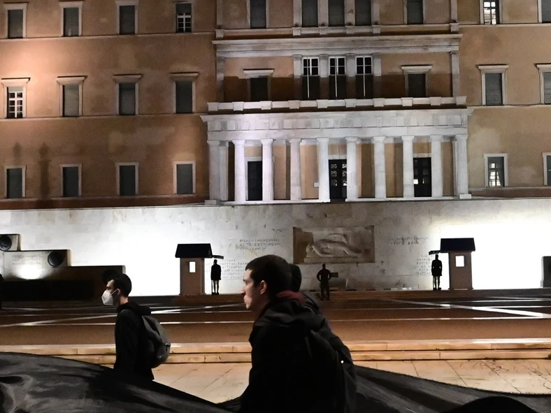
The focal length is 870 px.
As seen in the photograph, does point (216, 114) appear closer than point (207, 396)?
No

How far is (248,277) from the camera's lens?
4511 millimetres

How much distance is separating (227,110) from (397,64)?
365 inches

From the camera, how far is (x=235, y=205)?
128 feet

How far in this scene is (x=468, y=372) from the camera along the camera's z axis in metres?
12.4

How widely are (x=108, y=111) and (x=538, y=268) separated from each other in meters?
24.2

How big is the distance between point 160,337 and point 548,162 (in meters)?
40.7

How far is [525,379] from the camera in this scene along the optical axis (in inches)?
456

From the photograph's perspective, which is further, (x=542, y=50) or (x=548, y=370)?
(x=542, y=50)

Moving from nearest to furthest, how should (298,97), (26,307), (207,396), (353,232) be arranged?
(207,396)
(26,307)
(353,232)
(298,97)

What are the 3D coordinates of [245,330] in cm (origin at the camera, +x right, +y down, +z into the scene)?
(-62, 259, 1808)

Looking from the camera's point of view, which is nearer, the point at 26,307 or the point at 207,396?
the point at 207,396

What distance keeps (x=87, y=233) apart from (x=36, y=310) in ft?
41.9

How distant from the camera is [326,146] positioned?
43.8 meters

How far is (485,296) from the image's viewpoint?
30985 mm

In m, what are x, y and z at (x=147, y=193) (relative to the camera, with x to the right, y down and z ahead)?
(-6.83, -0.70, 47.31)

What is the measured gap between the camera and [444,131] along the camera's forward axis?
1687 inches

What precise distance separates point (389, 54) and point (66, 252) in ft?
64.7

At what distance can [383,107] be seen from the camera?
4320cm

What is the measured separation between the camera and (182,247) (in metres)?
35.0

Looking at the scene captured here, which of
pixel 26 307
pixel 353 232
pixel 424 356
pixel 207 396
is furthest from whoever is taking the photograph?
pixel 353 232

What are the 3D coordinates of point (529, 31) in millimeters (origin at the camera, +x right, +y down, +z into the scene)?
(13578, -9338, 45743)

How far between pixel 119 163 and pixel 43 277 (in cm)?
1234
